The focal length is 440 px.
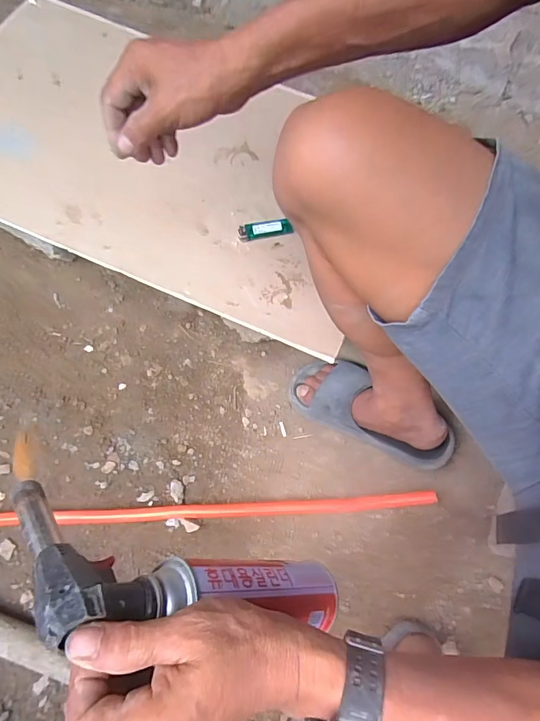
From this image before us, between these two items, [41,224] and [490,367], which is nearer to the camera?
[490,367]

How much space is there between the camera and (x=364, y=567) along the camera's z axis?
681mm

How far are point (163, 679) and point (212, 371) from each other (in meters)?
0.606

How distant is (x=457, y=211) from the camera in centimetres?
34.4

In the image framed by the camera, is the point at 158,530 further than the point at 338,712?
Yes

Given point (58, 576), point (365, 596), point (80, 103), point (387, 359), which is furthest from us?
point (80, 103)

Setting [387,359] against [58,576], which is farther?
[387,359]

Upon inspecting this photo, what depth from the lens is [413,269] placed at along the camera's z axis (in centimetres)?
35.1

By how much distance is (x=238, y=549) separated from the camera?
70.1cm

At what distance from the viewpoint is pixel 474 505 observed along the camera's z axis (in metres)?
0.696

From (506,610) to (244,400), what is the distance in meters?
0.529

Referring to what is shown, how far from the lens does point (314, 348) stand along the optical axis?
0.598 m

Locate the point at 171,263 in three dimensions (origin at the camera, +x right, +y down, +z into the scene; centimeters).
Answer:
(-14.0, -13.5, 64.5)

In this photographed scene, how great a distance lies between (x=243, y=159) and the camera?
28.42 inches

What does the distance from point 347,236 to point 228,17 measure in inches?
52.22

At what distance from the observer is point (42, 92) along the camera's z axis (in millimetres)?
759

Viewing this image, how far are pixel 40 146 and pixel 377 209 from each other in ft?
2.018

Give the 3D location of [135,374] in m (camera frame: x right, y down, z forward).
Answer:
(-0.246, 0.030, 0.824)

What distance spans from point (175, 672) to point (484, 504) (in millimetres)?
617

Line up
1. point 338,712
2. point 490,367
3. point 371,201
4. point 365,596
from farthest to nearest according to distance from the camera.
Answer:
point 365,596 → point 490,367 → point 371,201 → point 338,712

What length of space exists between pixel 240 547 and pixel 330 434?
237 millimetres

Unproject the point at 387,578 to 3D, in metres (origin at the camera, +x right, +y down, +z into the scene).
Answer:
(0.186, 0.348, 0.674)

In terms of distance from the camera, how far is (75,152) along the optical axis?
72.6 centimetres
